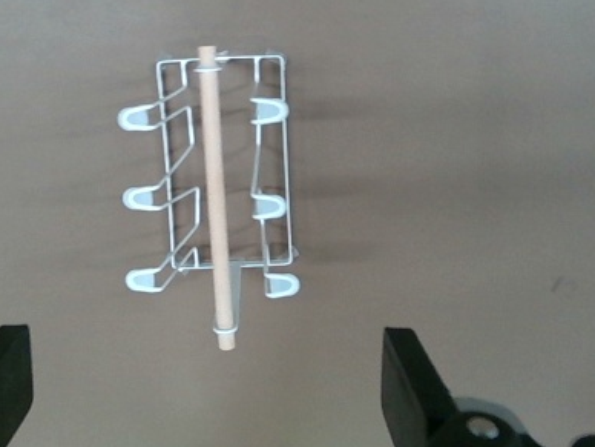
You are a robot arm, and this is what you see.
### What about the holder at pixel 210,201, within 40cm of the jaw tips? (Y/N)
Y

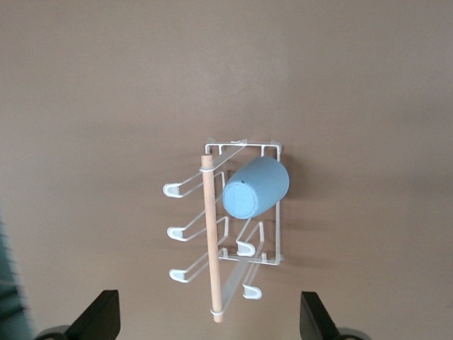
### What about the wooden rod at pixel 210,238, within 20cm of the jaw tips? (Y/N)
N

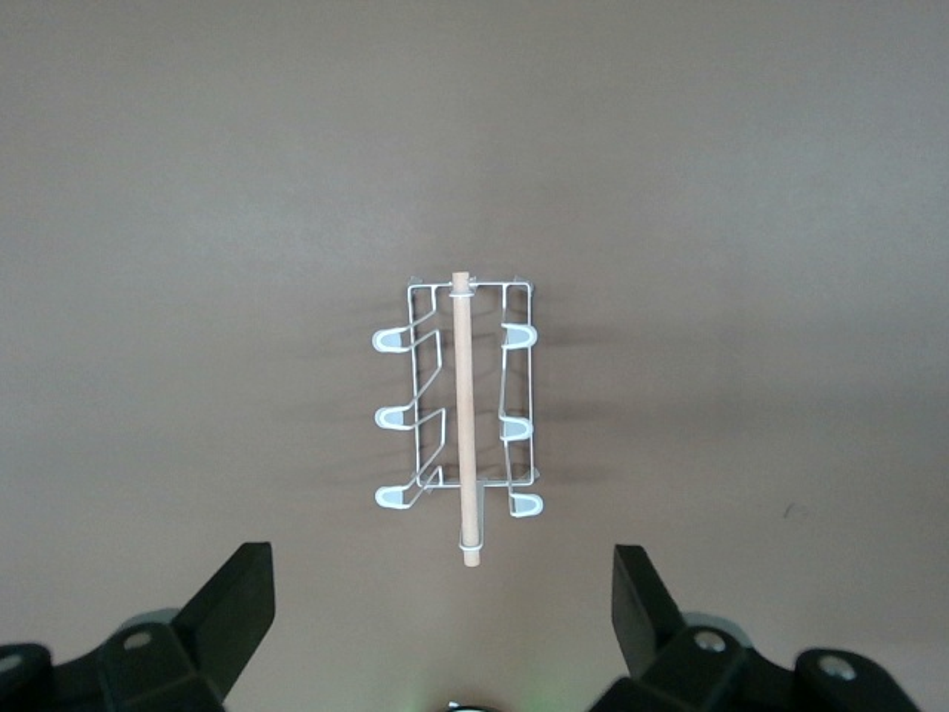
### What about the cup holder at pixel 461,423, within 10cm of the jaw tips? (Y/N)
N

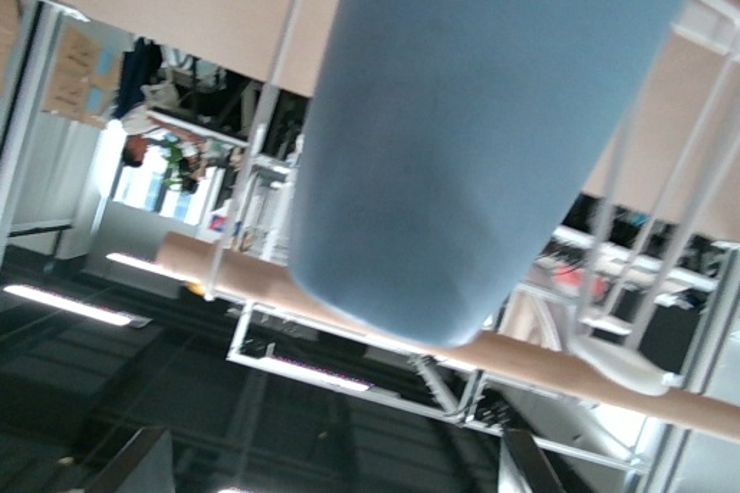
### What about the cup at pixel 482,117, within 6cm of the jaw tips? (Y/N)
N

